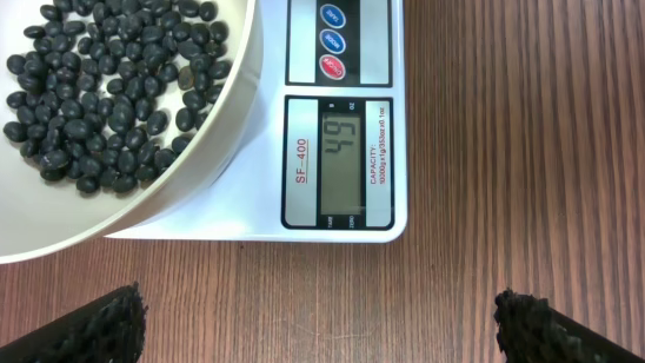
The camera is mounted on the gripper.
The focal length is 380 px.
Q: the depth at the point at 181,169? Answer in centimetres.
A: 11.4 cm
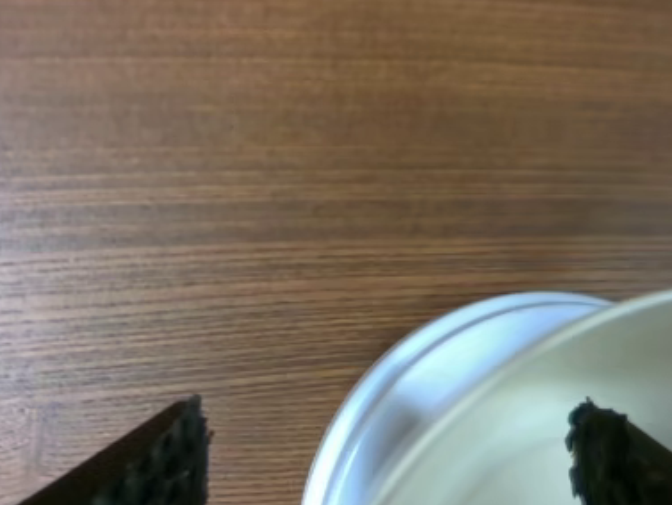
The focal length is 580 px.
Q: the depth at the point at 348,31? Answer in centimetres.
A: 20.6 cm
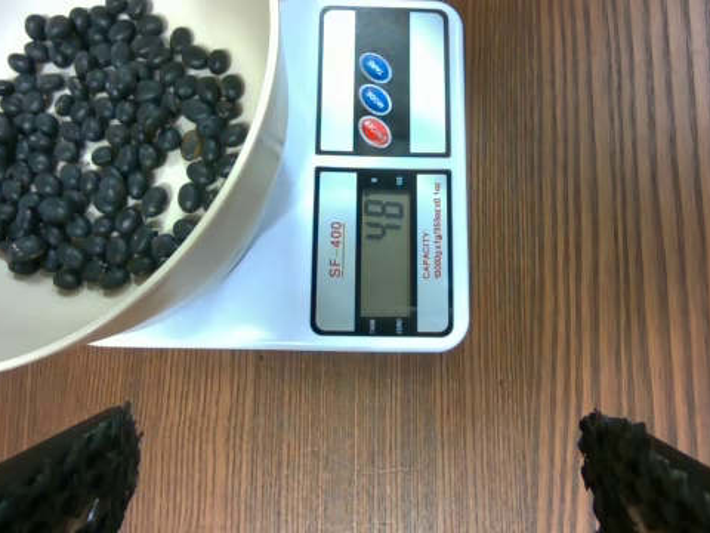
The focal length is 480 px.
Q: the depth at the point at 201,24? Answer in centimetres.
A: 19.2 cm
